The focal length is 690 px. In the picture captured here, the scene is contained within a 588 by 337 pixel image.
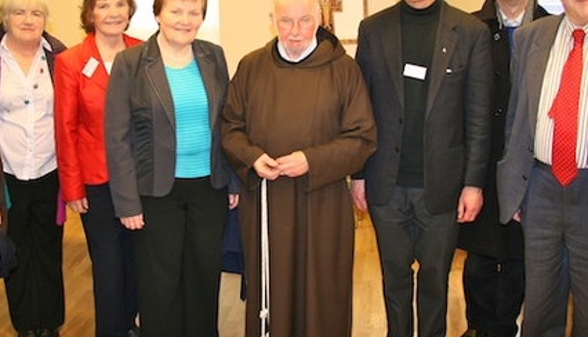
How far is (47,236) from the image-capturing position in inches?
119

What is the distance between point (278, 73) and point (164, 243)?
802mm

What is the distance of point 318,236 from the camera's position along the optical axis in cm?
265

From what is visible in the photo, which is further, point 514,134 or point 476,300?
point 476,300

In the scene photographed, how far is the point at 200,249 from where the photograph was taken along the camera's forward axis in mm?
2752

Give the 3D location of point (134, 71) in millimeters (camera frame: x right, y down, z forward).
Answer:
(-601, -367, 2569)

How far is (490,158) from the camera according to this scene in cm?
281

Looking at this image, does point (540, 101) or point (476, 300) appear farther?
point (476, 300)

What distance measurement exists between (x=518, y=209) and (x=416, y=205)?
14.6 inches

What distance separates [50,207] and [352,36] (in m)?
3.14

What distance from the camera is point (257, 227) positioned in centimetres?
267

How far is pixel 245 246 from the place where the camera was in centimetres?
272

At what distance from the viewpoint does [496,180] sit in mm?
2716

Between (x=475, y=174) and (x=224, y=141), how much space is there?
95 centimetres

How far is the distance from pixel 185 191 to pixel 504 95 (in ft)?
4.26

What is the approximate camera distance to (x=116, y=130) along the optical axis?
257 cm

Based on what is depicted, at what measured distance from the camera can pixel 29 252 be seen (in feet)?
9.95

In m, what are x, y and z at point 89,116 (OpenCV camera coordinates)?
(-0.84, -0.21, 2.78)

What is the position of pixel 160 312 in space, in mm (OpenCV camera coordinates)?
(-543, 588, 2789)

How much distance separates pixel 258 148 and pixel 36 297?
1378 millimetres
